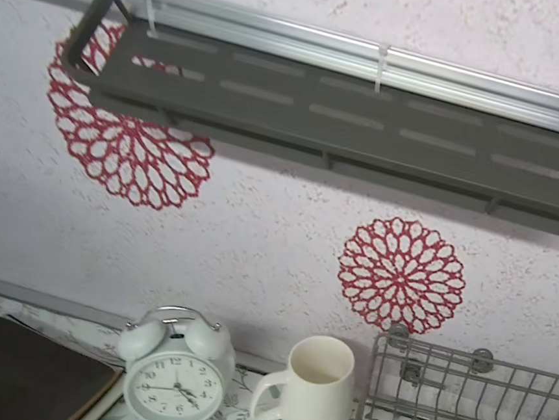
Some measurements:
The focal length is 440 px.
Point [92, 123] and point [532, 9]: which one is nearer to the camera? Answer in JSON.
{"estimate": "point [532, 9]"}
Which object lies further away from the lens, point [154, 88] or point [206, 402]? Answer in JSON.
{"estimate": "point [206, 402]"}
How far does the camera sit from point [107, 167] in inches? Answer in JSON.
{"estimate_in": 26.1}
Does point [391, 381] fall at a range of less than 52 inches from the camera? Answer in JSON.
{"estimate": true}
